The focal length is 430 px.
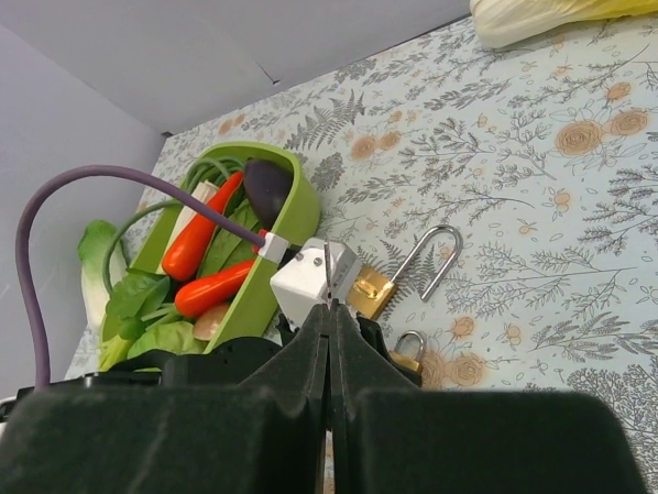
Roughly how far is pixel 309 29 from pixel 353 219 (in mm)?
343

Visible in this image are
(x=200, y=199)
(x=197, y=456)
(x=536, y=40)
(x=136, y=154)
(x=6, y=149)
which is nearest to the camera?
(x=197, y=456)

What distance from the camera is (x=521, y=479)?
0.030m

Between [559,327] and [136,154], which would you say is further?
[136,154]

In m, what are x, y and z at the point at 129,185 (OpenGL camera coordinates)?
(-0.456, 0.141, -0.992)

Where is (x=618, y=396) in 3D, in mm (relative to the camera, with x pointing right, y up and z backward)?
(206, -106, -299)

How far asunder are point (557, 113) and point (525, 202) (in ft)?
0.337

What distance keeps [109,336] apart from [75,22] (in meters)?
0.573

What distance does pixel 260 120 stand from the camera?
787 millimetres

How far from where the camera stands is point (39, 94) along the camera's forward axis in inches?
34.07

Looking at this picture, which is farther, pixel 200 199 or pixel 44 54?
pixel 44 54

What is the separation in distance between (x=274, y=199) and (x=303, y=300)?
26.7 centimetres

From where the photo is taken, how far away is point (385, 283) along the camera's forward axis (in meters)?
0.447

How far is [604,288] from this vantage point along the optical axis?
1.099 feet

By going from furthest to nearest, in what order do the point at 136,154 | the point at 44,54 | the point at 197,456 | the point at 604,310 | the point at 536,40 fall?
the point at 136,154, the point at 44,54, the point at 536,40, the point at 604,310, the point at 197,456

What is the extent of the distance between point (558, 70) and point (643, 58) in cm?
7.4

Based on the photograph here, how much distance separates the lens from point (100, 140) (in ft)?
3.125

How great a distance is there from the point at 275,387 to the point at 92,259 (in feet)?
2.732

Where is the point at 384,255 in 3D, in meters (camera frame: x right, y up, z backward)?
(0.062, -0.010, -0.481)

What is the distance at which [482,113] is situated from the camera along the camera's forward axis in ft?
1.595

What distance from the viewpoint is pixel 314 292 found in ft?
0.911

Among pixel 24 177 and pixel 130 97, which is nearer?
pixel 24 177

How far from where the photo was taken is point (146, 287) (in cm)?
56.3
